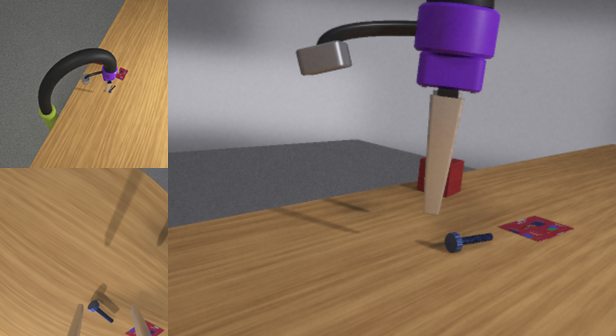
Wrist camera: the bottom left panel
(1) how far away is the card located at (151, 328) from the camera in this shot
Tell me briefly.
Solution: Estimated at 19.9 cm.
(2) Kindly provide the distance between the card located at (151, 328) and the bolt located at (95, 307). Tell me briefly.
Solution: Somewhere around 15.3 cm.
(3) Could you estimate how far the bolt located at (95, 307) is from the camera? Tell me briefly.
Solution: Maybe 17.0 cm.
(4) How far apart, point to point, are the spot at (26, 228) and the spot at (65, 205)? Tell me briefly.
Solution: They're about 6.6 cm apart.
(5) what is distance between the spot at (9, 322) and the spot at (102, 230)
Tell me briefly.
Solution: roughly 32.5 cm
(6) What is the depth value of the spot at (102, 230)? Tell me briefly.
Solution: It's about 15.2 cm away.
